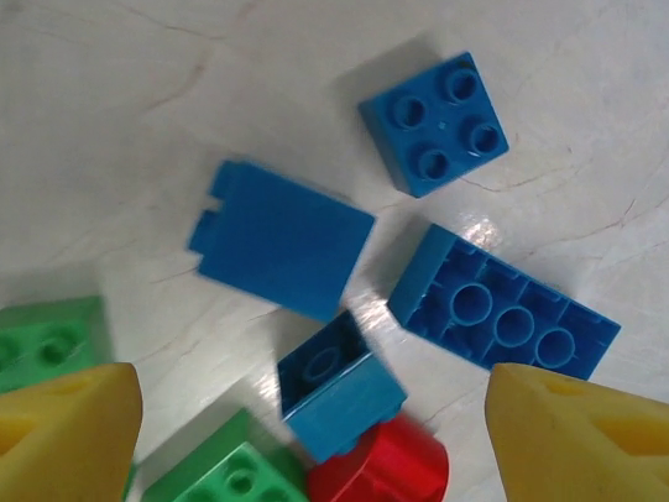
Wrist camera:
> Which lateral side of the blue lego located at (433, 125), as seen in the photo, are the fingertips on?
Left
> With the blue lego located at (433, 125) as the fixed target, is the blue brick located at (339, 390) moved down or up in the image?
Up
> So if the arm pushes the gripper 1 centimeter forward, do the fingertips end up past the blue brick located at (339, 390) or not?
No
